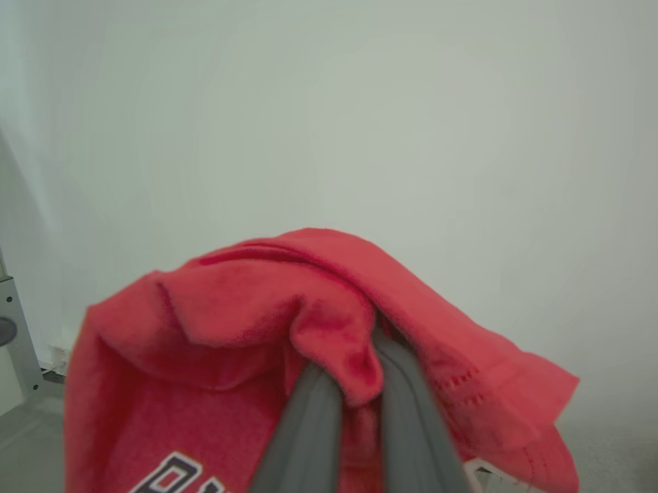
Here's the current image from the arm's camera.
Work out which of pixel (71, 125) and pixel (531, 274) is closer to the camera. Answer: Pixel (531, 274).
In this picture, how far from the camera is pixel (617, 317)? Answer: 50.9 cm.
Between pixel (617, 317) and pixel (531, 274), how far is it? Answer: 16.8 cm.
Pick the farther one: pixel (34, 143) or pixel (499, 44). Answer: Pixel (34, 143).
Relative to the camera, is pixel (182, 134) farther off than pixel (491, 20)? (Y/N) Answer: Y.
Distance, pixel (34, 143) to pixel (71, 125)? Answer: 12.9 cm.
